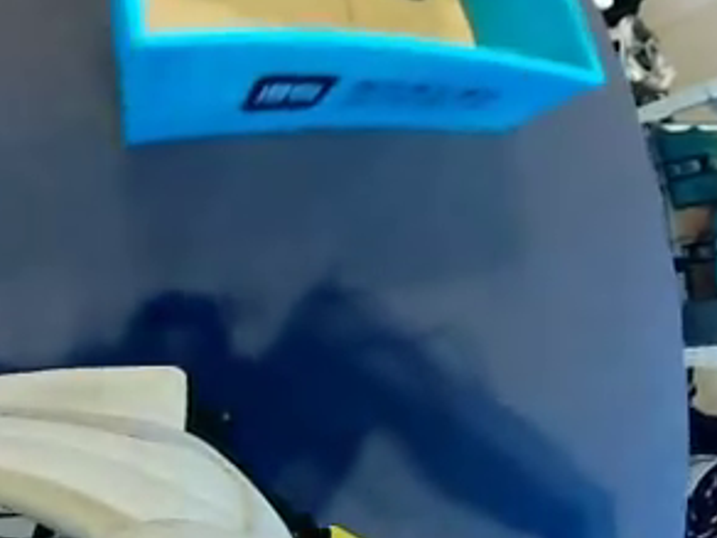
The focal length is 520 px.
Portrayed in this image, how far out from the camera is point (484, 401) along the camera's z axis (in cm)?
46.0

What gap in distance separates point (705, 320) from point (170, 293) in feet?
4.87

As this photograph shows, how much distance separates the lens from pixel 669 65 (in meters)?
1.67

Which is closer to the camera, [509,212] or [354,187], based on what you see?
[354,187]

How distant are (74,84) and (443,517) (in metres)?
0.48

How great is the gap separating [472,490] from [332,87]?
0.36 m

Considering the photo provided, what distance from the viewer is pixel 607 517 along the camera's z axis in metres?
0.53

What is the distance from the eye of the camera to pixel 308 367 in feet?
1.27

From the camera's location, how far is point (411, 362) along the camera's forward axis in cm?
43.0

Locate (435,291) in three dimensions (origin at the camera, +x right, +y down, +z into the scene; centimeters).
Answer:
(6.8, 1.8, 45.0)

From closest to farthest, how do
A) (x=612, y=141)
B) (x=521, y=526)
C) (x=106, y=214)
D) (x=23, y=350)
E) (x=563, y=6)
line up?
(x=23, y=350), (x=106, y=214), (x=563, y=6), (x=521, y=526), (x=612, y=141)

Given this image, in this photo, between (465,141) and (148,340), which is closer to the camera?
(148,340)

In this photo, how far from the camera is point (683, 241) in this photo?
4.502ft

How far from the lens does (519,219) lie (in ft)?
1.67

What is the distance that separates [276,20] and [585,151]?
1.272 feet

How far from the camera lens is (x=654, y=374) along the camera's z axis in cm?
59.7

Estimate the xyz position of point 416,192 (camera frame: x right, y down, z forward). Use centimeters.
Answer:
(5.2, -6.8, 45.6)

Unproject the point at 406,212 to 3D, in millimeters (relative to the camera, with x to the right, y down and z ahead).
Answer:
(42, -49, 449)

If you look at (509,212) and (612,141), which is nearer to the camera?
(509,212)

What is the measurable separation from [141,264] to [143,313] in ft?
0.12

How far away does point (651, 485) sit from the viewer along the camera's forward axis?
57.9 cm

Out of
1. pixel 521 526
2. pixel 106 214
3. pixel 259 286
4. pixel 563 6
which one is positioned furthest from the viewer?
pixel 521 526

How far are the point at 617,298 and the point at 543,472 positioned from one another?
0.23 meters
